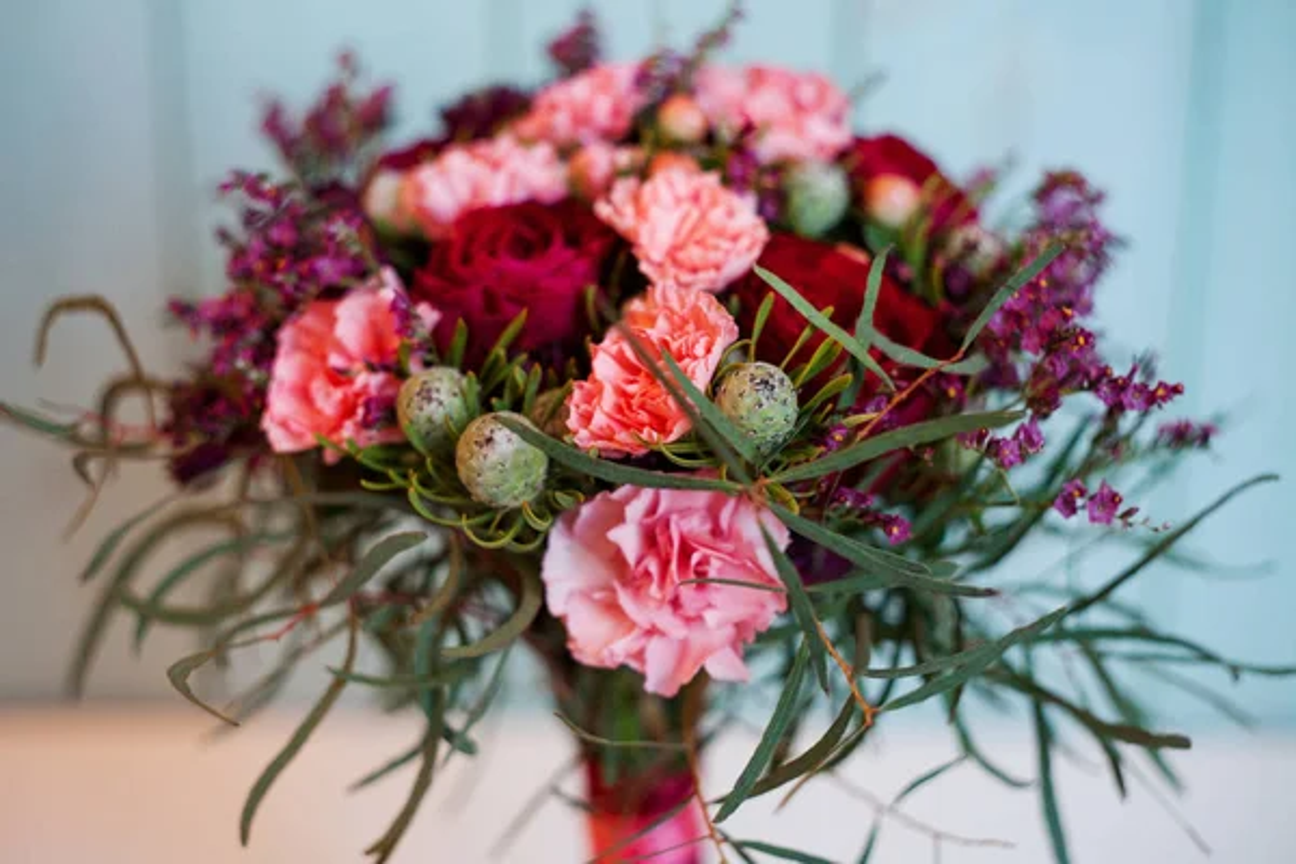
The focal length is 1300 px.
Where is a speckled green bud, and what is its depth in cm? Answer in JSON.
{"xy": [500, 463], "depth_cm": 35.8}
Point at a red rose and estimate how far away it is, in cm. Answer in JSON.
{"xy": [834, 292], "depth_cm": 38.6}
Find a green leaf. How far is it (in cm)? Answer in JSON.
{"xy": [897, 443], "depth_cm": 32.9}
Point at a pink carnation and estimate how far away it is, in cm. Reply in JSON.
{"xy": [649, 573], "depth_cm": 38.7}
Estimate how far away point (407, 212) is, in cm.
46.3
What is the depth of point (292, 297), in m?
0.424
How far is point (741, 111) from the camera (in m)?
0.478
